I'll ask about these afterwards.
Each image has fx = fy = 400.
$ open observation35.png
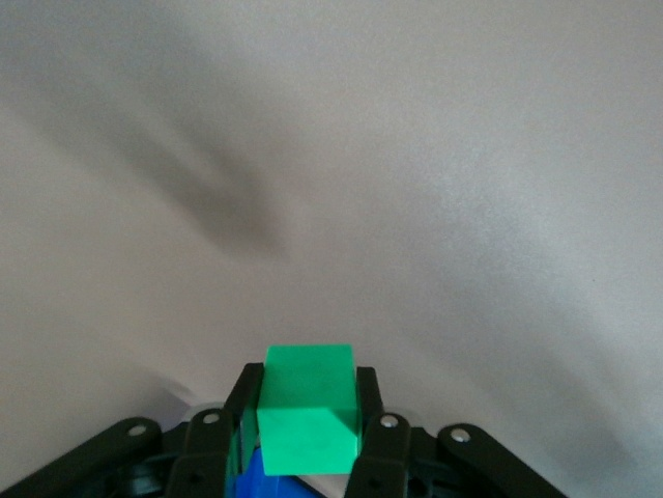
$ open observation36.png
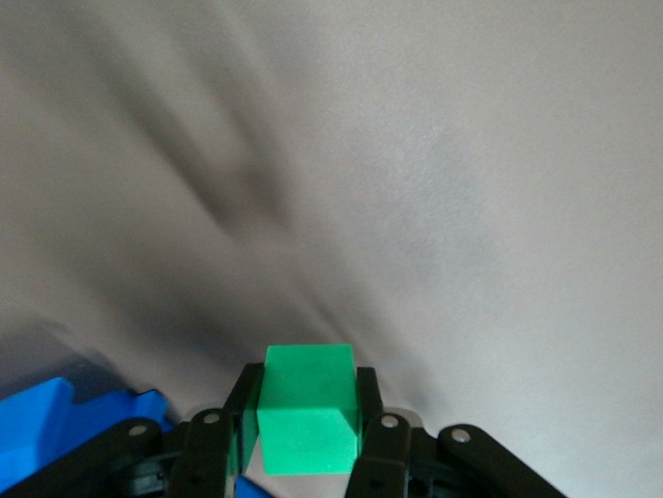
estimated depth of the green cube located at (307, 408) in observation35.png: 13 cm
